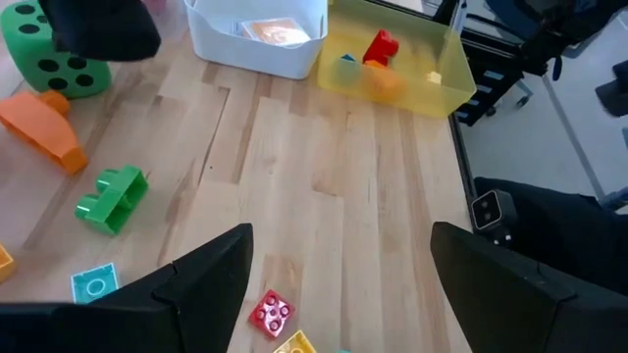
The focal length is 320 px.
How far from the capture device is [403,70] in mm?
596

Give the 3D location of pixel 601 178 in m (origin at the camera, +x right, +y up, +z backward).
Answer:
(1.865, 0.001, -2.061)

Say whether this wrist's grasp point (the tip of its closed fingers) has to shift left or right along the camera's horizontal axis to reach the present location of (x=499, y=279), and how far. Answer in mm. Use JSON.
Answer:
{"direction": "right", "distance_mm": 32}

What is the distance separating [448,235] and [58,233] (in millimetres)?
355

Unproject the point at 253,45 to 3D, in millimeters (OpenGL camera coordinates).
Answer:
(-88, 186, -440)

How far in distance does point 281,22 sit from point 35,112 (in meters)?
0.351

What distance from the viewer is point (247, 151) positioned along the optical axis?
40.7 centimetres

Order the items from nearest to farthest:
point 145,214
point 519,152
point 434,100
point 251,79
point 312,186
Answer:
1. point 145,214
2. point 312,186
3. point 251,79
4. point 434,100
5. point 519,152

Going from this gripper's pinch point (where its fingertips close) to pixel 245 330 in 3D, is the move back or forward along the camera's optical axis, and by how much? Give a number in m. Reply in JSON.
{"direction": "forward", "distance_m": 0.189}

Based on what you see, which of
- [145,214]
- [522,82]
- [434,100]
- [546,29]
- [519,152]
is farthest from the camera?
[522,82]

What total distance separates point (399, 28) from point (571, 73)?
3.028 m

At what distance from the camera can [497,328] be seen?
74 millimetres

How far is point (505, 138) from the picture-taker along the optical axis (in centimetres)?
202.6

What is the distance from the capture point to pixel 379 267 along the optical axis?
368mm

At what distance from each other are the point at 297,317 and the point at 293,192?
14.4cm

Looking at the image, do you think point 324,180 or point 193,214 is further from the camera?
point 324,180

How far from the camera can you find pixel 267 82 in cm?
48.1

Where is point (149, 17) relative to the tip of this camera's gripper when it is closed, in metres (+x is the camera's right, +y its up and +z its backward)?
(-0.143, 0.148, -0.140)

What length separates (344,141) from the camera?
45.8cm

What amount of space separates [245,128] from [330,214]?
0.527 feet

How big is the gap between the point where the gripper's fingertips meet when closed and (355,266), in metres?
0.267

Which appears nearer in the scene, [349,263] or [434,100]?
[349,263]

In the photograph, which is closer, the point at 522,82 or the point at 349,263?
the point at 349,263

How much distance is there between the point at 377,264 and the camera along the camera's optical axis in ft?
1.214

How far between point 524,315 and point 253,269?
294mm

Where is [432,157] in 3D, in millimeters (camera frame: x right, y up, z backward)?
(178, 34, -489)

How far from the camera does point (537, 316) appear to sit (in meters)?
0.063
